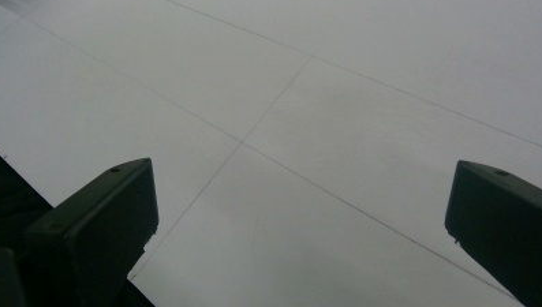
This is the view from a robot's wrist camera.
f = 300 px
What's the range from the camera to the point at 326,244? (Unit: mm) 169 mm
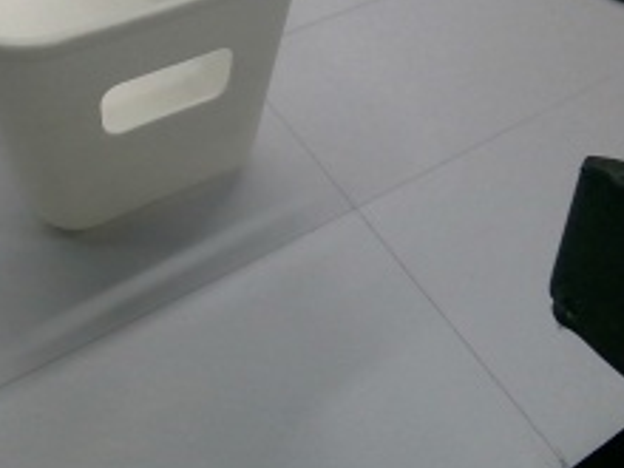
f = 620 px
What's the range from the camera to the point at 358,287? (Unit: mm) 219 mm
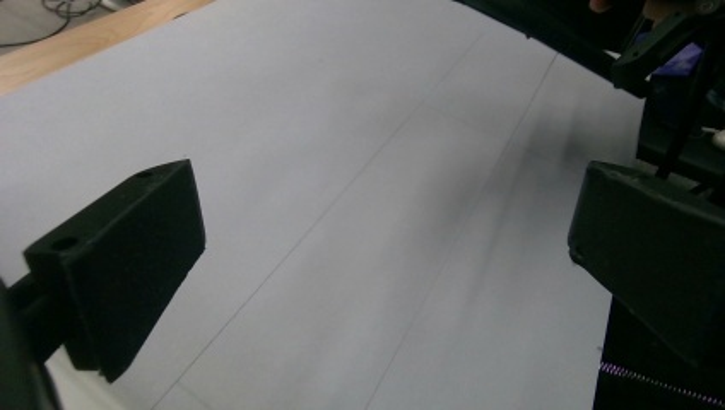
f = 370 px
What's the range from the camera to the point at 539,349? (Unit: mm) 226 mm
